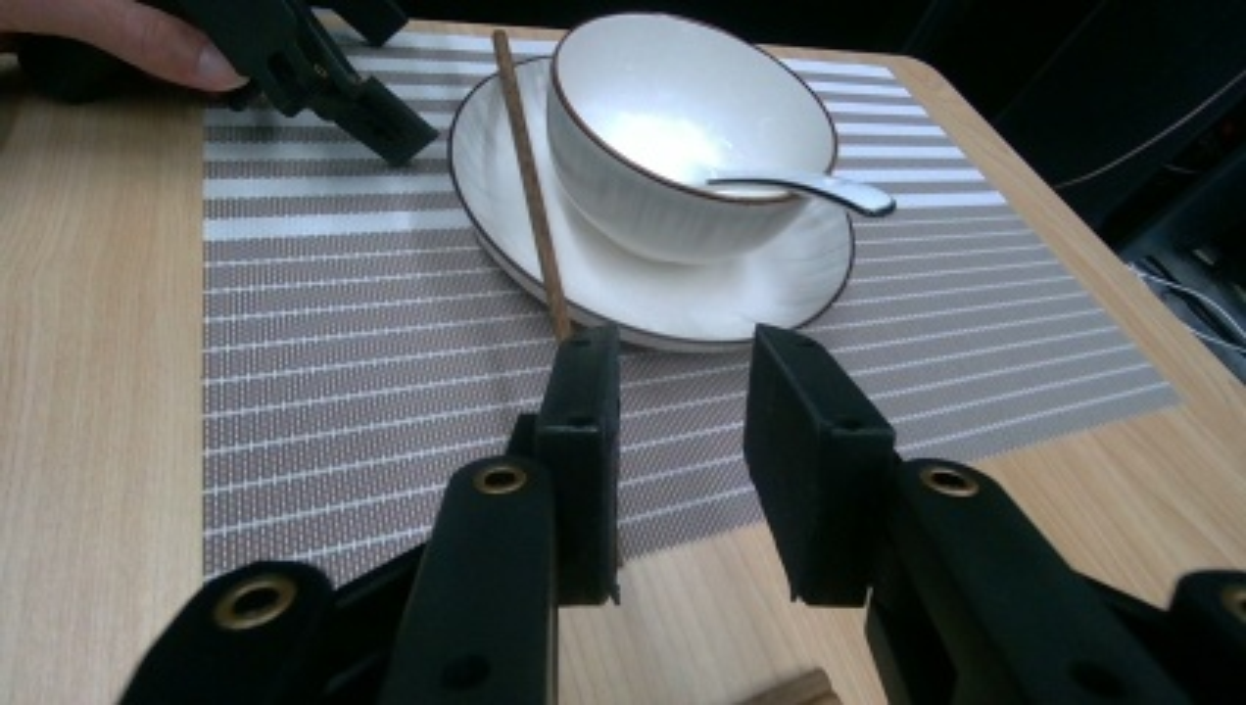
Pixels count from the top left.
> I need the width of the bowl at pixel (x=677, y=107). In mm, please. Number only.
109
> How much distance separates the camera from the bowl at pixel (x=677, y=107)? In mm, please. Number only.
278
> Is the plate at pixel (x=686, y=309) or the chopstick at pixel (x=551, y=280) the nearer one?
chopstick
